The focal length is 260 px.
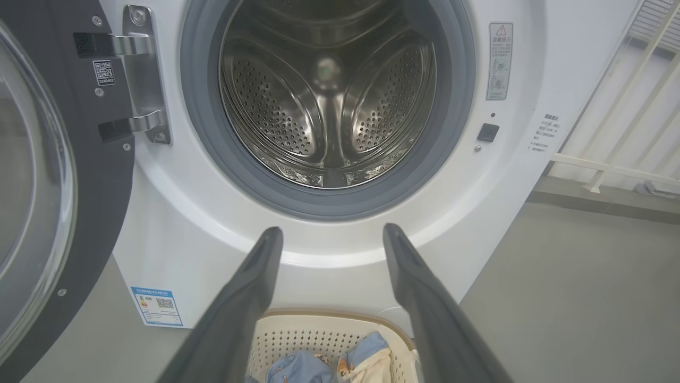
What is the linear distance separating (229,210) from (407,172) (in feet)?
0.80

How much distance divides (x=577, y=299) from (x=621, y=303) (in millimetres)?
141

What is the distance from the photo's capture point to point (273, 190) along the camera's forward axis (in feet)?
1.15

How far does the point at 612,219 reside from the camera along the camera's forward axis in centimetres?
111.3

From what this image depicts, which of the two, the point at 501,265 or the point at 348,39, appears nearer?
the point at 348,39

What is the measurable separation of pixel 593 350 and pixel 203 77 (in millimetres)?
944

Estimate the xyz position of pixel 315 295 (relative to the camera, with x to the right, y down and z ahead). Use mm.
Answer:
(-39, 184, 442)

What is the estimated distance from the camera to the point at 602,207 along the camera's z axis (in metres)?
1.12

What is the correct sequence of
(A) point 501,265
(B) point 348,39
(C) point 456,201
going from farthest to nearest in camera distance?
(A) point 501,265 → (C) point 456,201 → (B) point 348,39

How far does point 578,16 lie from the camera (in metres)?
0.24

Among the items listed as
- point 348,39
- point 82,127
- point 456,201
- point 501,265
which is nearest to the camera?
point 82,127

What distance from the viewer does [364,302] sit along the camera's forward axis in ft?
1.52

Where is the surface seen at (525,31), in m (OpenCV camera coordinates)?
(0.191, -0.159, 0.259)

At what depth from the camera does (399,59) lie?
11.38 inches

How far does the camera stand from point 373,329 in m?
0.44

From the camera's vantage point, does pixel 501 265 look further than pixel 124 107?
Yes

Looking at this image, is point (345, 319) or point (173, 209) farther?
point (345, 319)

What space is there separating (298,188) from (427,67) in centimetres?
22.2

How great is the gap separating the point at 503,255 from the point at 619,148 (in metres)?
0.86

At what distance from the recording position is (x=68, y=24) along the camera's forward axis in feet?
0.58

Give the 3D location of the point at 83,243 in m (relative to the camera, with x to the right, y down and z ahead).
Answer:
(-0.231, 0.051, 0.228)

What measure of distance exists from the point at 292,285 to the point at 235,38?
35.1 centimetres

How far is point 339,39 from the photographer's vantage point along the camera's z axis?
276 mm
